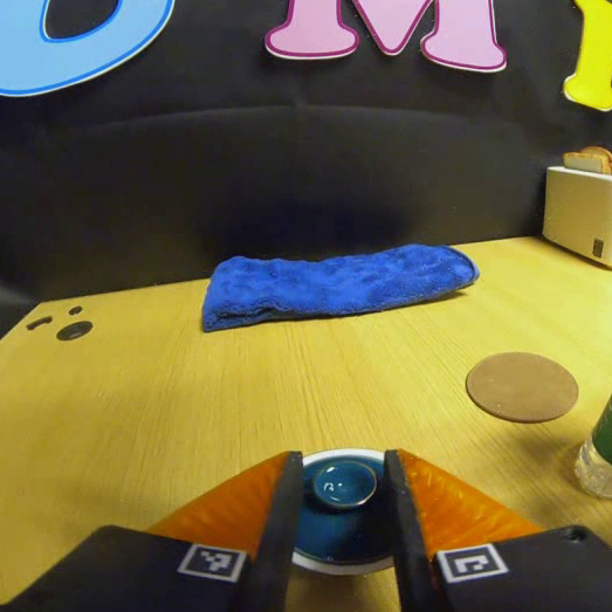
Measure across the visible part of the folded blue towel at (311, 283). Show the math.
True size ≈ 33.9 cm
Opposite edges: (205, 296), (476, 265)
Size in the image = √((476 − 205)² + (296 − 265)²) = 273 px
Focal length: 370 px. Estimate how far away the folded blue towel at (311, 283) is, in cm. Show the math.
Depth = focal length × true size / size in the image = 370 × 33.9 / 273 = 45.9 cm
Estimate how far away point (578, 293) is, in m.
0.414
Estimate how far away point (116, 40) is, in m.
0.295
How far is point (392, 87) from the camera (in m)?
0.436
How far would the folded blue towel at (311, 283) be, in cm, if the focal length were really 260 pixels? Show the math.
Depth = focal length × true size / size in the image = 260 × 33.9 / 273 = 32.3 cm
